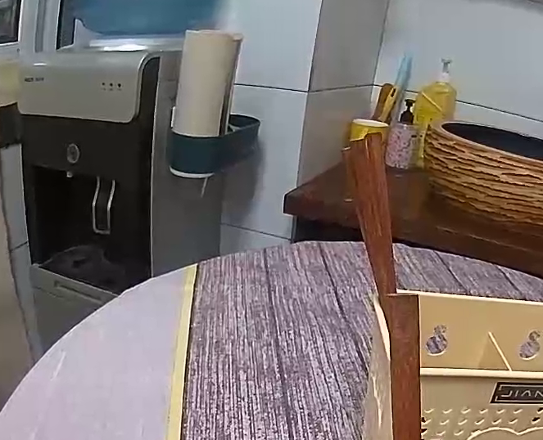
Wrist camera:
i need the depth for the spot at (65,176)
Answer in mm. 896
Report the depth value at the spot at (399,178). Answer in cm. 104.1
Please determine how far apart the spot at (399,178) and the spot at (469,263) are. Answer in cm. 41.2
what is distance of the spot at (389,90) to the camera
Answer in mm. 1159
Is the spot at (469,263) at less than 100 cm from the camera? Yes
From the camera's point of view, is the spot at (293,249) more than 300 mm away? Yes
